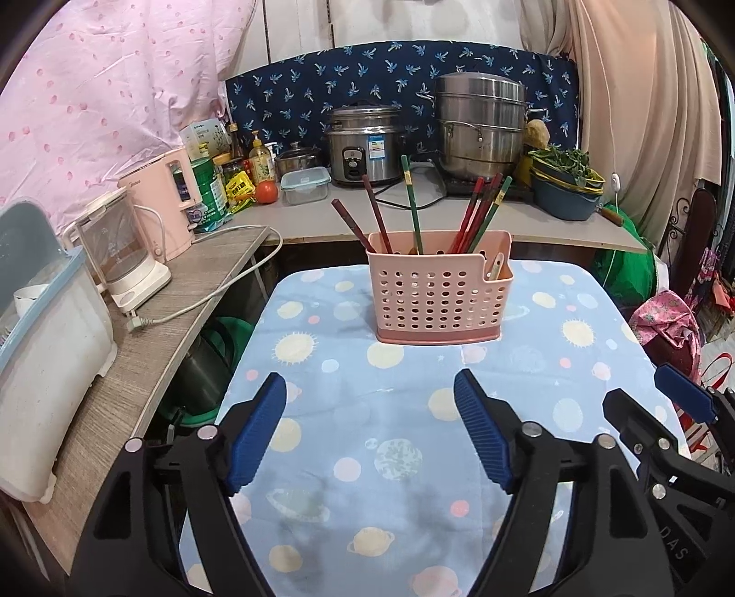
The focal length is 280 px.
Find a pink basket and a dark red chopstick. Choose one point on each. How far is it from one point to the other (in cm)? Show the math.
Pink basket: at (432, 297), depth ≈ 34.2 cm
Dark red chopstick: at (338, 206), depth ≈ 27.6 cm
Difference across the image ≈ 14.3 cm
Depth difference = 34.2 − 27.6 = 6.6 cm
Straight-line distance = √(difference across the image² + depth difference²) = √(14.3² + 6.6²) = 15.7 cm
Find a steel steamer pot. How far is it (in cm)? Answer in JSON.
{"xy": [481, 110], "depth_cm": 56.9}
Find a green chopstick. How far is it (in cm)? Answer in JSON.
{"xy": [404, 160], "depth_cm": 31.8}
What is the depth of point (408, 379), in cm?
35.2
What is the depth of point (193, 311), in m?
0.392
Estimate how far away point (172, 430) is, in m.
0.409
